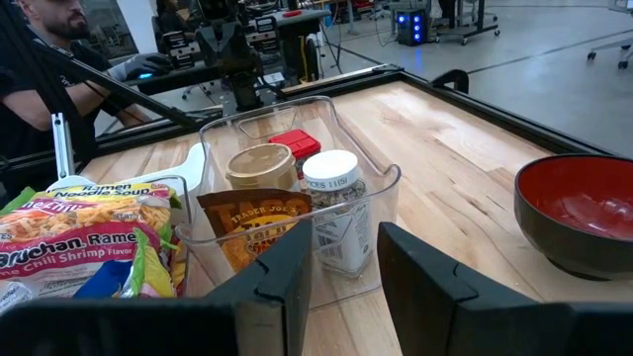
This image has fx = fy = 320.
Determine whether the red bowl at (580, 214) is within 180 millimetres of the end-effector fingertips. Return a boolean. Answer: false
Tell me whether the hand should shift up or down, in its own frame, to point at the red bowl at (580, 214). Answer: down
